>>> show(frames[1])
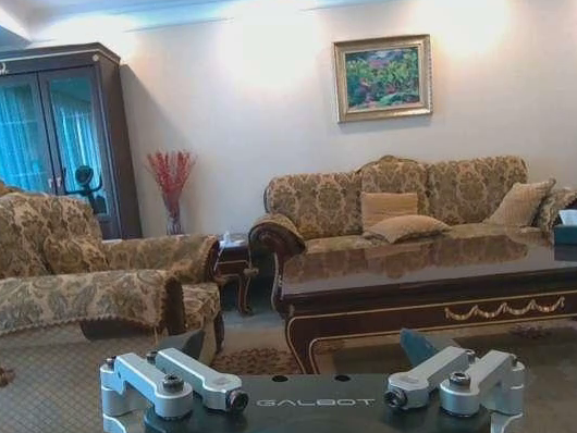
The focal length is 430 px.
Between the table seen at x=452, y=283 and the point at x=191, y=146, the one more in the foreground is the table seen at x=452, y=283.
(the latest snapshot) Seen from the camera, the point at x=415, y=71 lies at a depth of 367 cm.
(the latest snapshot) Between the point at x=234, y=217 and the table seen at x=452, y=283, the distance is 244 cm.
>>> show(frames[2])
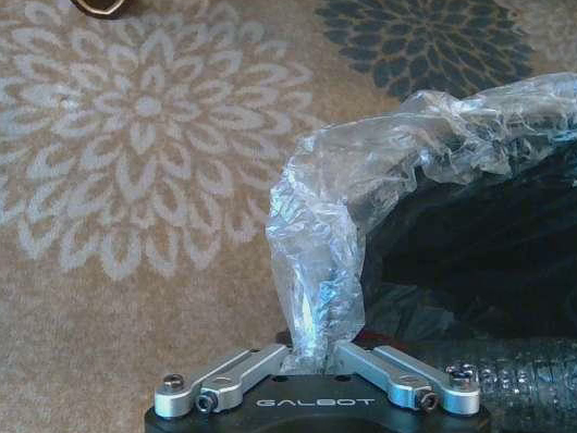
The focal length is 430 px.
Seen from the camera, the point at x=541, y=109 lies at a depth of 19 cm.
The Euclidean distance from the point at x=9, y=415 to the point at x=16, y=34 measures 45 cm.
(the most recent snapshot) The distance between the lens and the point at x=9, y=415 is 36 cm.
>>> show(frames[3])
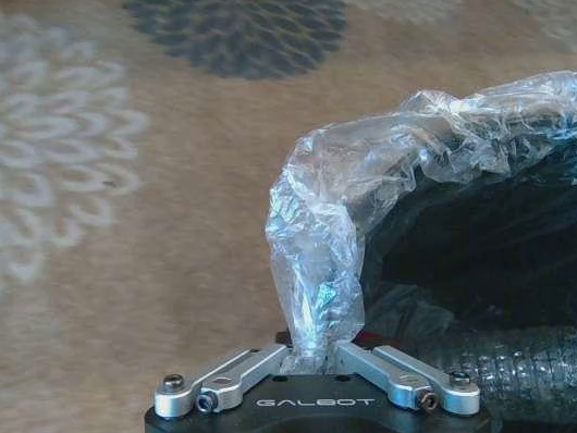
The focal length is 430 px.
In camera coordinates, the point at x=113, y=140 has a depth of 55 cm.
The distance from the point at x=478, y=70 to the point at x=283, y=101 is 38 cm.
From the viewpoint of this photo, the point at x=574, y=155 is 20 cm away.
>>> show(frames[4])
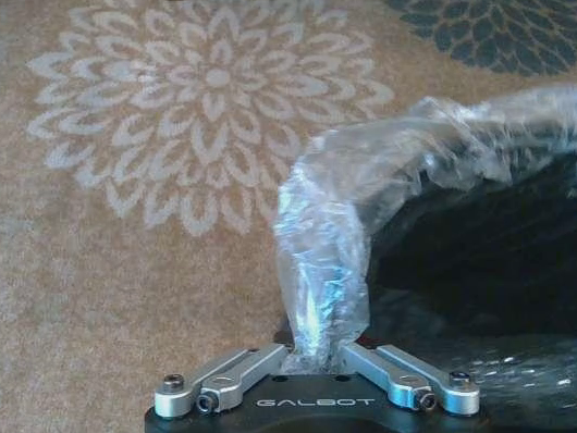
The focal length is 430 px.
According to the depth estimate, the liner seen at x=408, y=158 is 18 cm from the camera.
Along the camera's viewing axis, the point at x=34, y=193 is 46 cm out.
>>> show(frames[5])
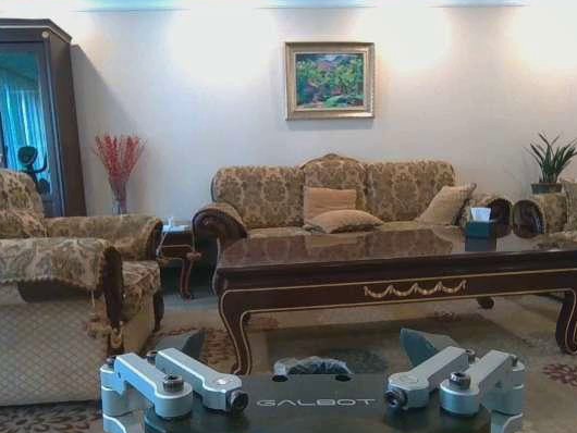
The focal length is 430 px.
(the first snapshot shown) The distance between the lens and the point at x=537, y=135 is 372 cm.
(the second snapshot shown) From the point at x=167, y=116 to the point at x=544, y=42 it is 67 cm.
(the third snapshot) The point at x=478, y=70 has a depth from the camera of 78 cm.
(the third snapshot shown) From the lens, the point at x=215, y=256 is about 50 cm away.
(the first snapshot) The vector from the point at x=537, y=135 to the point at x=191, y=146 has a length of 297 cm.
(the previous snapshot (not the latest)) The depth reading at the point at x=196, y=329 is 42 cm.
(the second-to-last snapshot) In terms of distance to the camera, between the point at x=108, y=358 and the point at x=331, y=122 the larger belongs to the point at x=331, y=122.
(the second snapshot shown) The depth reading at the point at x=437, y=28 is 73 cm.
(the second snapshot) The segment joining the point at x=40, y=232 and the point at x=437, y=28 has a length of 67 cm.
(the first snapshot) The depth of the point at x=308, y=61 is 369 cm.
